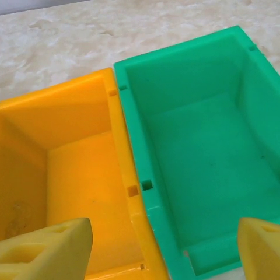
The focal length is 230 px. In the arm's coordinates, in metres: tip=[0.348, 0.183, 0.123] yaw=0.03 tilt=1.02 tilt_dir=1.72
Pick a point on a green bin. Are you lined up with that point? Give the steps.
Green bin: pixel (222, 152)
Where the gripper would land if lowered vertically: (183, 248)
Offset right in the picture ≈ 0.038 m
Offset up in the picture ≈ 0.093 m
Picture right, in the arm's axes = (cos(yaw), sin(yaw)) = (cos(0.03), sin(0.03)) = (1.000, 0.030)
Picture up, in the arm's axes = (-sin(yaw), cos(yaw)) = (-0.030, 1.000)
Move = offset right * picture right + offset up * picture up = 0.038 * (1.000, 0.030) + 0.093 * (-0.030, 1.000) = (0.035, 0.094) m
Goal = tip + move = (0.348, 0.183) + (0.035, 0.094) = (0.383, 0.277) m
Distance to move = sqrt(0.035^2 + 0.094^2) = 0.100 m
Lined up (within 0.02 m)? 0.100 >= 0.02, so no
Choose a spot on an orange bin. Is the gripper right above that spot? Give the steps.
Orange bin: pixel (64, 170)
Where the gripper would land if lowered vertically: (183, 248)
Offset right in the picture ≈ -0.129 m
Offset up in the picture ≈ 0.087 m
Picture right, in the arm's axes = (cos(yaw), sin(yaw)) = (cos(0.03), sin(0.03)) = (1.000, 0.030)
Picture up, in the arm's axes = (-sin(yaw), cos(yaw)) = (-0.030, 1.000)
Move = offset right * picture right + offset up * picture up = -0.129 * (1.000, 0.030) + 0.087 * (-0.030, 1.000) = (-0.132, 0.083) m
Goal = tip + move = (0.348, 0.183) + (-0.132, 0.083) = (0.216, 0.266) m
Distance to move = sqrt((-0.132)^2 + 0.083^2) = 0.156 m
Lined up (within 0.02 m)? 0.156 >= 0.02, so no
